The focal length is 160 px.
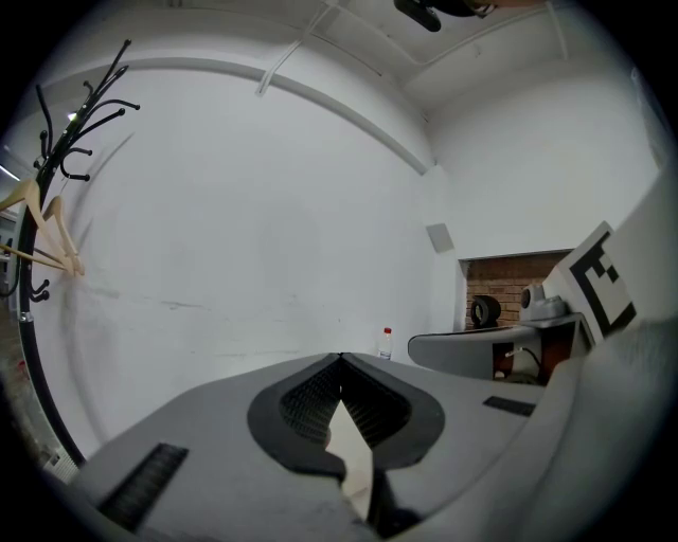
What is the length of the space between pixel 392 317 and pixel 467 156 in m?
1.482

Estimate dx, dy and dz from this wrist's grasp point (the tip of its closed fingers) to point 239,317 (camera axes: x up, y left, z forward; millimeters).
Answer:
(-103, 341, 355)

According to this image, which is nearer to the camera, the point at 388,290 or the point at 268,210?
the point at 268,210

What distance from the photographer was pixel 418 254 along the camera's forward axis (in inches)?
39.93

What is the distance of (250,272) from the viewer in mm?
496

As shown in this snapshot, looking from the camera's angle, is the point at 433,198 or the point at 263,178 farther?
the point at 433,198

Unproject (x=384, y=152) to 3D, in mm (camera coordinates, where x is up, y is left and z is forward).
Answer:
(800, -294, 929)

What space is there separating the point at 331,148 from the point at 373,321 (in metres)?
0.900

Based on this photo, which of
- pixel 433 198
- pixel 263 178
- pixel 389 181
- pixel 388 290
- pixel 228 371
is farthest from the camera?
pixel 433 198

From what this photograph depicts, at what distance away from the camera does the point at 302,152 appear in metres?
0.615

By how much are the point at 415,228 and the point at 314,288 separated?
82.4 cm

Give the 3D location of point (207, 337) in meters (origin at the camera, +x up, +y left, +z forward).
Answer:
(-0.216, 0.428, 0.401)

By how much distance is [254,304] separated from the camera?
1.624ft

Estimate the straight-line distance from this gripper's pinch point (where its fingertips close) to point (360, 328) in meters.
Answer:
0.649

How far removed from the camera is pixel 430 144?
128.0 centimetres

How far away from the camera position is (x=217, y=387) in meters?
0.051

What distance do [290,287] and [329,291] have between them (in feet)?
0.532

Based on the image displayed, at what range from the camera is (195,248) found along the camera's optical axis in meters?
0.403

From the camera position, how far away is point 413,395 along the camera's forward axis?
0.176 feet

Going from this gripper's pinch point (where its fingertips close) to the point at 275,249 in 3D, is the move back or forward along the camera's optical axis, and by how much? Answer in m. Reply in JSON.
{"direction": "forward", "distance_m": 0.436}

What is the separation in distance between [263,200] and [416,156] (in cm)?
122.1

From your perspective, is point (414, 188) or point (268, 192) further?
point (414, 188)

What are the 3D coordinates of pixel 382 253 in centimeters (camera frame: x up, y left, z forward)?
(8.6, -22.2, 82.4)

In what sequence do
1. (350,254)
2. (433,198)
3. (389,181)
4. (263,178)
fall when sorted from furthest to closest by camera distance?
(433,198)
(389,181)
(350,254)
(263,178)

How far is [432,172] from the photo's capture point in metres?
1.102

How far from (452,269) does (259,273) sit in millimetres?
1208

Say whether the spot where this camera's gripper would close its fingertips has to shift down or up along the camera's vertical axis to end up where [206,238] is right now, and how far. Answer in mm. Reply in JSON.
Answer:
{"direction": "up", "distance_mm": 154}
